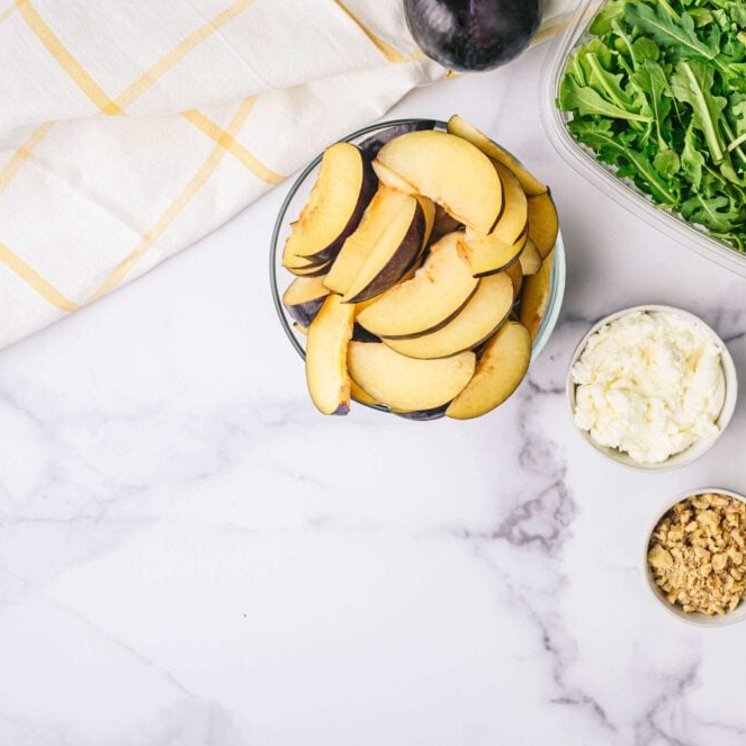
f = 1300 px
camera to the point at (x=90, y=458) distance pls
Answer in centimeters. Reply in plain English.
64.4 cm or so.
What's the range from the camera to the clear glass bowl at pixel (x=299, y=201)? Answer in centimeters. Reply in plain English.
Estimated at 59.9 cm.
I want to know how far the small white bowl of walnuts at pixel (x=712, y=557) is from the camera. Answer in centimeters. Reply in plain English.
About 59.7 cm from the camera.
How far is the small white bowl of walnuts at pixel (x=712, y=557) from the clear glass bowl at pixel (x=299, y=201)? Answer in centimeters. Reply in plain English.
Somewhere around 25.2 cm.
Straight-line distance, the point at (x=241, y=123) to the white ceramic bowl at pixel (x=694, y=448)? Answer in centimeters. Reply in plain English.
Best guess: 26.0 cm.
